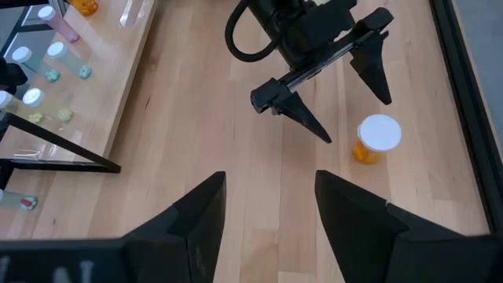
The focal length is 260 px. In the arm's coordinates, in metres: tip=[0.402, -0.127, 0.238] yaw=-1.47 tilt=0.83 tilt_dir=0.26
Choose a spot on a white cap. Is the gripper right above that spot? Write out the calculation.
White cap: at (380, 130)
Going straight down, the gripper lands at: (291, 238)
Offset right in the image ≈ 0.111 m
Offset up in the image ≈ 0.109 m
Image right, in the arm's axes = (cos(yaw), sin(yaw)) = (cos(-1.47), sin(-1.47)) = (0.101, -0.995)
Image up, in the arm's axes = (-sin(yaw), cos(yaw)) = (0.995, 0.101)
Move = offset right × image right + offset up × image up = 0.111 × (0.101, -0.995) + 0.109 × (0.995, 0.101) = (0.120, -0.099) m
New position = tip + move = (0.402, -0.127) + (0.120, -0.099) = (0.522, -0.226) m
Distance to move = √(0.120² + (-0.099)²) = 0.156 m
Lined up (within 0.02 m)? 0.156 ≥ 0.02, so no
